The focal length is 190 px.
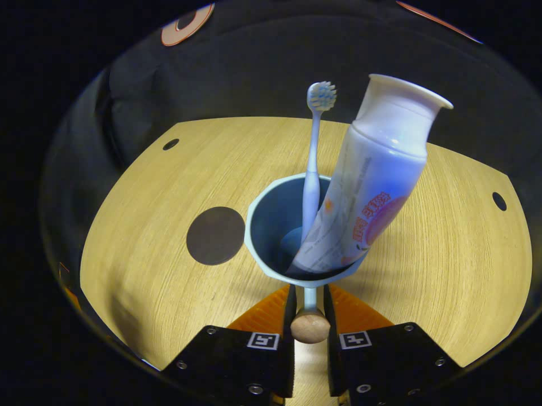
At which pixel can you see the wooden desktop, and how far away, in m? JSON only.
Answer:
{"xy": [451, 237], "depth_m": 0.151}

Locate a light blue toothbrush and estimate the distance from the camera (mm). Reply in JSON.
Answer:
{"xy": [313, 163], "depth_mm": 117}

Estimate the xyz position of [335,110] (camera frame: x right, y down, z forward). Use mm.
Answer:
(125, -226, 321)

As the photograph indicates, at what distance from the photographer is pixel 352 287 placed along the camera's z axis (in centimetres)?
16.2

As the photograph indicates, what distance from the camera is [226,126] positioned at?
16.58 inches

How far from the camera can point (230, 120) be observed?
1.448ft

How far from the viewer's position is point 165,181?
1.107 feet

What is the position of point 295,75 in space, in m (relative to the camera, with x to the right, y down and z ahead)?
(0.031, -0.288, 0.273)

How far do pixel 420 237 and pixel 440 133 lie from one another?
10.71 inches

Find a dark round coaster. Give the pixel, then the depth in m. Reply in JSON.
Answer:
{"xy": [215, 235], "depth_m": 0.235}

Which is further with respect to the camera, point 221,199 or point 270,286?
point 221,199

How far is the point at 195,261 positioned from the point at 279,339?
189 mm

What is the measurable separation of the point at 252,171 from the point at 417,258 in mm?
284

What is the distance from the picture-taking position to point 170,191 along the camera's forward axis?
314 millimetres

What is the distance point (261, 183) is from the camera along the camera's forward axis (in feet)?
0.900

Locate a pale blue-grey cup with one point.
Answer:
[274,225]

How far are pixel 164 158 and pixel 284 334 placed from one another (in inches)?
19.24

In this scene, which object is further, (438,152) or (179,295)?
(438,152)

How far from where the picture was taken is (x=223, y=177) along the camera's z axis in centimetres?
30.0

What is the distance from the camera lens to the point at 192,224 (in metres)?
0.255

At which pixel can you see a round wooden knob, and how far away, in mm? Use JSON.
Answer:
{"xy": [310, 329], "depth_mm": 71}

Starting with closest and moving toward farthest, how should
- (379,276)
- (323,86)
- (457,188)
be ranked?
1. (323,86)
2. (379,276)
3. (457,188)
